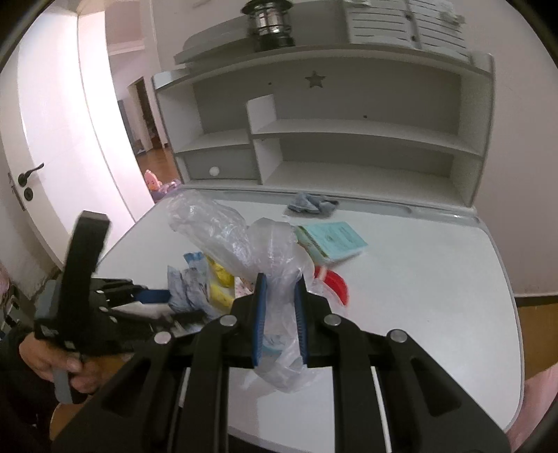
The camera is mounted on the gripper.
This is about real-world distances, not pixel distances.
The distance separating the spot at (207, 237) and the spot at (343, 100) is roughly 468 mm.
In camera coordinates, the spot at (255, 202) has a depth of 429 mm.
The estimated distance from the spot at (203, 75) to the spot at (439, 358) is 646 mm.
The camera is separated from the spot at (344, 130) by 361 mm.
